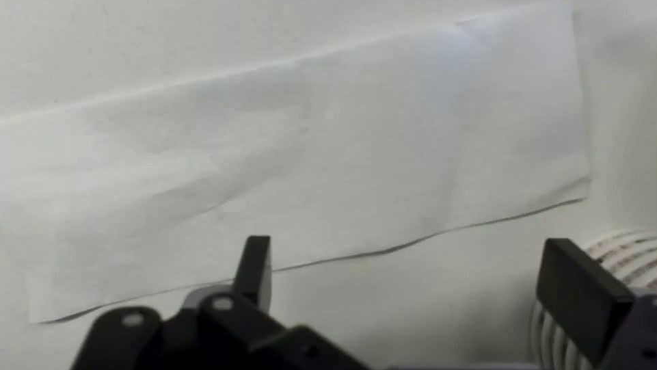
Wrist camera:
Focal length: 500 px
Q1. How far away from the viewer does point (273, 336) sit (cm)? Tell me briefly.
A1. Looking through the camera, point (273, 336) is about 9.6 cm away.

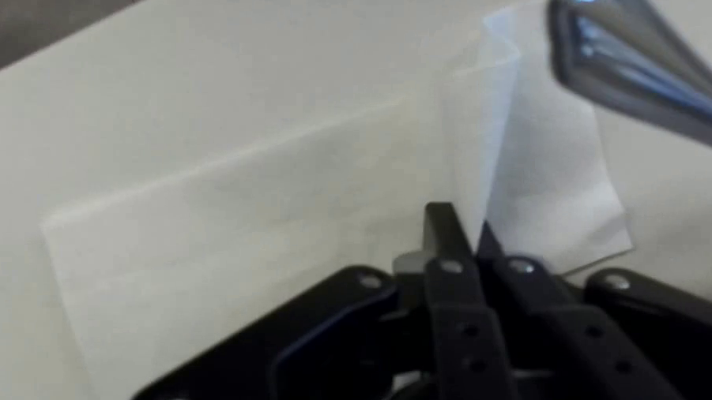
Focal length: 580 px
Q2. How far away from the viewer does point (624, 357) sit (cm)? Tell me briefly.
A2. Looking through the camera, point (624, 357) is about 9.3 cm away.

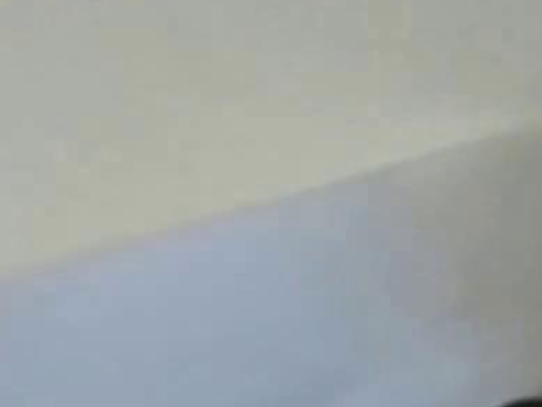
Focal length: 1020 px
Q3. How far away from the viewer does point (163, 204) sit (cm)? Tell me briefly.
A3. Looking through the camera, point (163, 204) is about 16.6 cm away.

